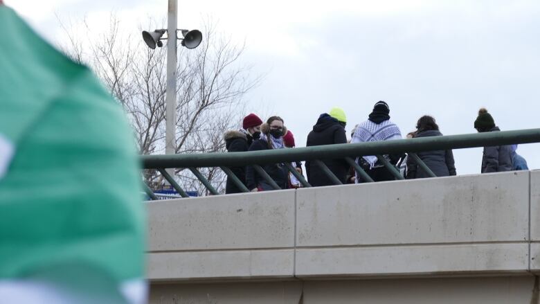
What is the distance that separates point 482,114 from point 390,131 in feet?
2.95

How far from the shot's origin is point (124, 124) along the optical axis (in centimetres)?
284

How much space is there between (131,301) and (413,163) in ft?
47.7

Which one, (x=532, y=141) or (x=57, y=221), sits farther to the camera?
(x=532, y=141)

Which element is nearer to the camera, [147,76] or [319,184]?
[319,184]

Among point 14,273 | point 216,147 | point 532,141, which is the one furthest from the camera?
point 216,147

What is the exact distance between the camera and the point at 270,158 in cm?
1704

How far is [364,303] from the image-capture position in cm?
1613

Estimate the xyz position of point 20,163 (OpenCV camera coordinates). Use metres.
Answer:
(-0.34, 0.01, 2.70)

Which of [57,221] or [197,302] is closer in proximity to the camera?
[57,221]

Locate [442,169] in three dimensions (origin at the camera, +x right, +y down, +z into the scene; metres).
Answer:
(1.45, 0.15, 16.80)

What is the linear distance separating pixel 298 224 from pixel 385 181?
81cm

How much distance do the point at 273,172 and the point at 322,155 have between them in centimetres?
130

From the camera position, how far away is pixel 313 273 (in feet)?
51.9

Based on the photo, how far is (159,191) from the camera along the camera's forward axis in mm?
28365

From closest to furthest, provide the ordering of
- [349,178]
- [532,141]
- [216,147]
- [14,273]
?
[14,273]
[532,141]
[349,178]
[216,147]

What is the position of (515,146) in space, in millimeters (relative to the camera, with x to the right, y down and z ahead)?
(2251, -51, 18304)

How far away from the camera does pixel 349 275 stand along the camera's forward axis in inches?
619

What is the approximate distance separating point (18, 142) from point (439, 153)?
1421cm

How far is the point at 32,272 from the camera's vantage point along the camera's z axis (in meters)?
2.52

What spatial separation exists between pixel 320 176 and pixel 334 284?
4.76ft

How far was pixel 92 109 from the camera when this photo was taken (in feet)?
9.32

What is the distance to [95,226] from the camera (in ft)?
8.45
